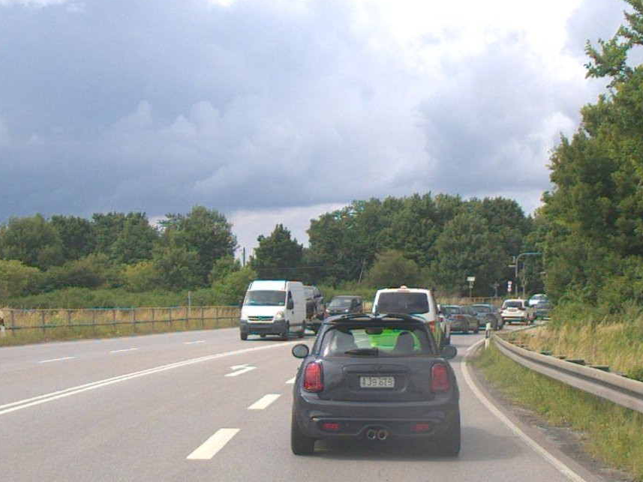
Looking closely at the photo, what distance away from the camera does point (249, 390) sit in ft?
70.6

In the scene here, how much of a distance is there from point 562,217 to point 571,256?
3.20 meters

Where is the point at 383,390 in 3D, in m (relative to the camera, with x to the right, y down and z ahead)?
(0.60, 1.38, 11.63)

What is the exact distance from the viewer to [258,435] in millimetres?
14236

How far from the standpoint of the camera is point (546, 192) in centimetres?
4932

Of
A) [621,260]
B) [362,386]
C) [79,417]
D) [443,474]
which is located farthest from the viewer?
[621,260]

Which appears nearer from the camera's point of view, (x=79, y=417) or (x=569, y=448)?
(x=569, y=448)

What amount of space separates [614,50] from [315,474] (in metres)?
8.58

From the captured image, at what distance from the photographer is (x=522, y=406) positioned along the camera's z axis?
18.7 metres

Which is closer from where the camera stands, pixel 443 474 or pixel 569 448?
pixel 443 474

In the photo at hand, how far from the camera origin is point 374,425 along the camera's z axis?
11.5 m

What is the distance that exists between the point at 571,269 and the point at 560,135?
521 cm

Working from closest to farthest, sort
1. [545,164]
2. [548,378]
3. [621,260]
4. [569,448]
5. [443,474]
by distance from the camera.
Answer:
[443,474] → [569,448] → [548,378] → [621,260] → [545,164]

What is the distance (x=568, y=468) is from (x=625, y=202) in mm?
34426

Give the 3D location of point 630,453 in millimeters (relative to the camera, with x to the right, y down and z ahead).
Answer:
(2991, 1966, 11637)

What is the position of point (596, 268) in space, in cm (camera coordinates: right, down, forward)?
(1029, 101, 4545)

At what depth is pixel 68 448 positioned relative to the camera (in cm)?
1267

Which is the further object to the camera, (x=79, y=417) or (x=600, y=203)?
(x=600, y=203)

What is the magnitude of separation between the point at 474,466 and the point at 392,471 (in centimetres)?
86

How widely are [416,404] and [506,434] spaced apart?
312 cm

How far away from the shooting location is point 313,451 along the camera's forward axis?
11722 millimetres

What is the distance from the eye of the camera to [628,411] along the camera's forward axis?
45.2 feet

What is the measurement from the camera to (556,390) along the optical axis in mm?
17881
